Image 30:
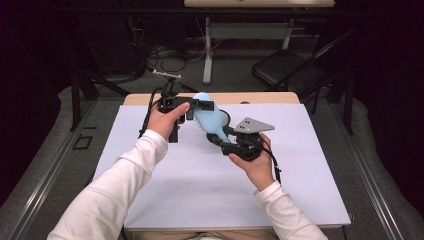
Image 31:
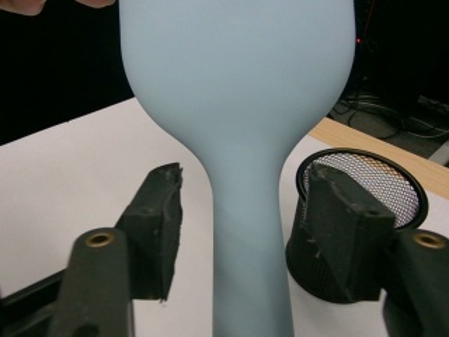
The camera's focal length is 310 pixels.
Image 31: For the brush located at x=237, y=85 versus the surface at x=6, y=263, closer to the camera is the brush located at x=237, y=85.
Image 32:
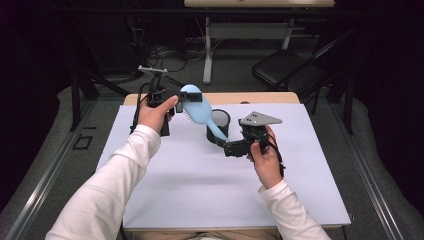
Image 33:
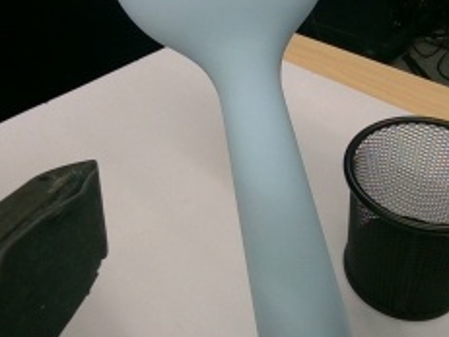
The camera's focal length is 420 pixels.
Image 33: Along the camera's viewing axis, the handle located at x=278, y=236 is 12.8 cm out.
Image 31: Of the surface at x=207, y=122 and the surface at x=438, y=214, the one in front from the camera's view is the surface at x=207, y=122.
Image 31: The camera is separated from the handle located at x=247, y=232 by 9.9 cm.
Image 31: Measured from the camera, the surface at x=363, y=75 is 190.7 cm away.
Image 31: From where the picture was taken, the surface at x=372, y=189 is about 25.8 cm away.
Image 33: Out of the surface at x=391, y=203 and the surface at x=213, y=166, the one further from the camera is the surface at x=213, y=166.
